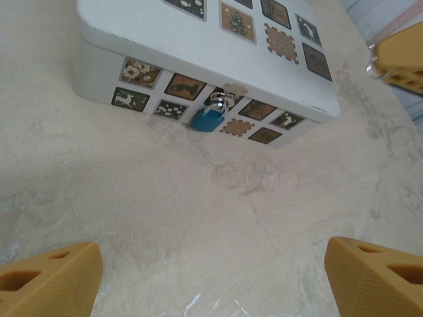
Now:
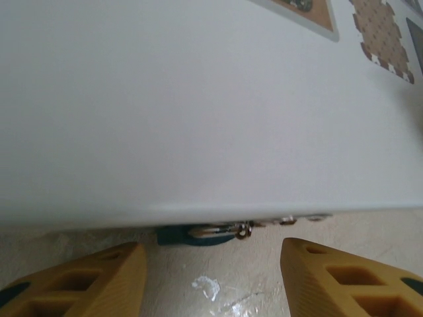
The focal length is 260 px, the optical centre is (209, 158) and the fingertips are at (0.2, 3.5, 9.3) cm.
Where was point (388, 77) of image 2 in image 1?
[281, 60]
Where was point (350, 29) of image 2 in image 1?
[263, 42]
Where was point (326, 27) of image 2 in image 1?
[251, 40]
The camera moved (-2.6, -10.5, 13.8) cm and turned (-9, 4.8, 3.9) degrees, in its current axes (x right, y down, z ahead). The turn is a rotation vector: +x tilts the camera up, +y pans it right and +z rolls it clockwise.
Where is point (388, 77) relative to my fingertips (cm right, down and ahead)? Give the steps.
In image 1: (281, 60)
Lens distortion: small
With the camera's turn undone = (281, 60) rotated by (9, -4.8, -3.9) degrees = (254, 8)
Disparity in x = 254 - 388 = -134 px
Pixels from centre = 254 - 209 = 45 px
Depth = (focal length * move right - pixels from centre * move ahead) / disparity = (260 * (-2.6) - 45 * 13.8) / (-134) = (-676 - 621) / (-134) = -1297 / (-134) = 9.7 cm
Right of the camera = (x - centre x) * depth / focal length = (388 - 209) * 9.7 / 260 = 6.7 cm
Down from the camera = (y - centre y) * depth / focal length = (77 - 158) * 9.7 / 260 = -3.0 cm
From the fingertips = (right, down, depth) - fingertips = (6.7, -3.0, 9.7) - (0.2, 3.5, 9.3) = (6.5, -6.5, 0.4) cm
Is that point where the fingertips would close? no
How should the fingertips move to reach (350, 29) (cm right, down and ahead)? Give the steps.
In image 1: (263, 42)
Lens distortion: small
With the camera's turn undone = (263, 42) rotated by (9, -4.8, -3.9) degrees = (234, -12)
Disparity in x = 234 - 350 = -116 px
Pixels from centre = 234 - 209 = 25 px
Depth = (focal length * move right - pixels from centre * move ahead) / disparity = (260 * (-2.6) - 25 * 13.8) / (-116) = (-676 - 345) / (-116) = -1021 / (-116) = 8.8 cm
Right of the camera = (x - centre x) * depth / focal length = (350 - 209) * 8.8 / 260 = 4.8 cm
Down from the camera = (y - centre y) * depth / focal length = (29 - 158) * 8.8 / 260 = -4.4 cm
From the fingertips = (right, down, depth) - fingertips = (4.8, -4.4, 8.8) - (0.2, 3.5, 9.3) = (4.6, -7.9, -0.5) cm
Is that point where the fingertips would close? no
